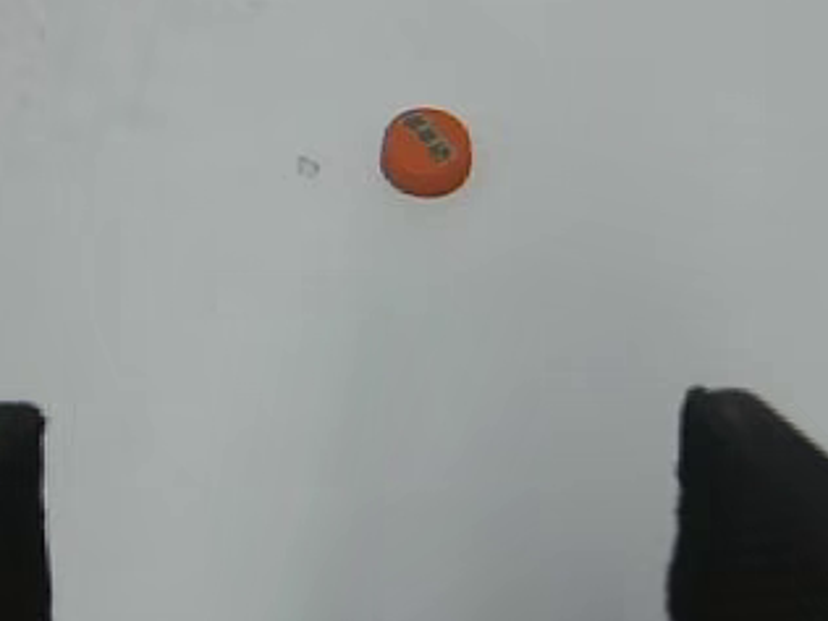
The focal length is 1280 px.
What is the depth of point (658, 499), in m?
0.363
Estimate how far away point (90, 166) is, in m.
0.417
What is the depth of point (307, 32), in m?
0.454
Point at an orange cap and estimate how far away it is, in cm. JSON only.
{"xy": [428, 140], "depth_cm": 41.4}
